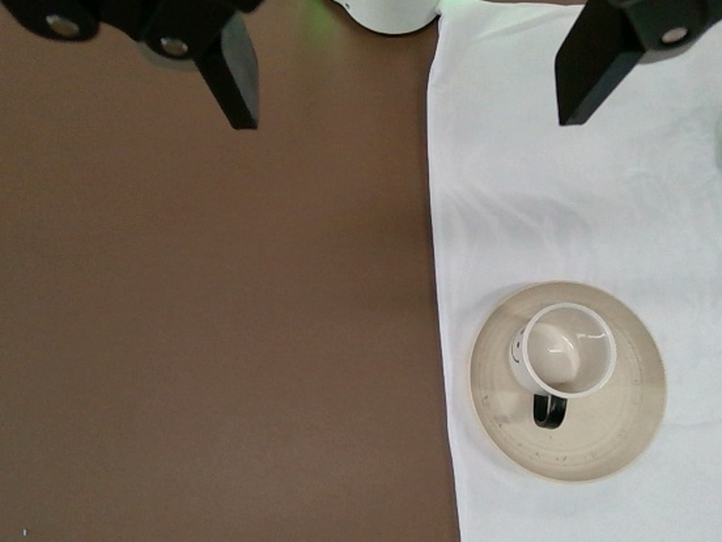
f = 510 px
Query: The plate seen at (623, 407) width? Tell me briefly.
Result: It's about 226 millimeters across.
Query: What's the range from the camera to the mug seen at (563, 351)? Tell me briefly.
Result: 593 millimeters from the camera.
